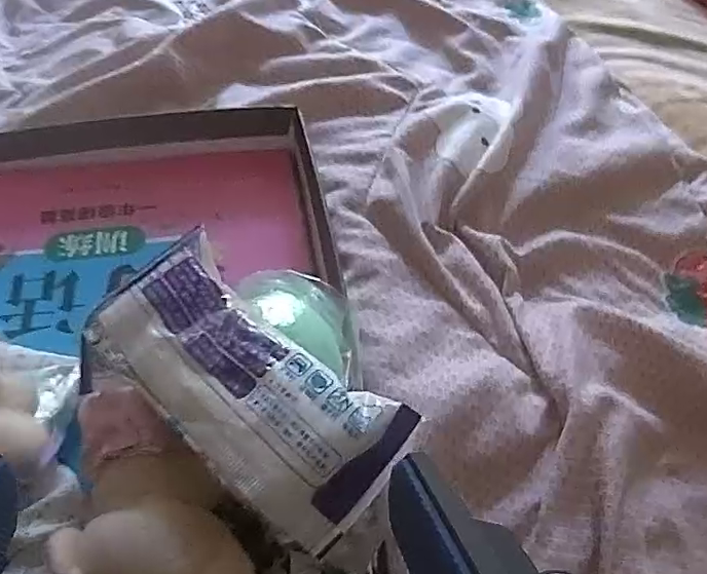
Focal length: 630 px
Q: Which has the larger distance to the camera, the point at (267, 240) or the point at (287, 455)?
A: Looking at the point at (267, 240) and the point at (287, 455), the one further back is the point at (267, 240).
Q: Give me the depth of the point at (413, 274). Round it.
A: The depth of the point at (413, 274) is 12 in.
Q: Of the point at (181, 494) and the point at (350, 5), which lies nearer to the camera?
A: Of the point at (181, 494) and the point at (350, 5), the lower depth value goes to the point at (181, 494).
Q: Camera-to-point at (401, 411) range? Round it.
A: The distance between the lens and the point at (401, 411) is 7 in.
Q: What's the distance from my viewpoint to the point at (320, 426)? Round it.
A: The camera depth at the point at (320, 426) is 7 in.
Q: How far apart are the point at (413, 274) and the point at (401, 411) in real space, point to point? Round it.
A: A string stretched from the point at (413, 274) to the point at (401, 411) would measure 5 in.
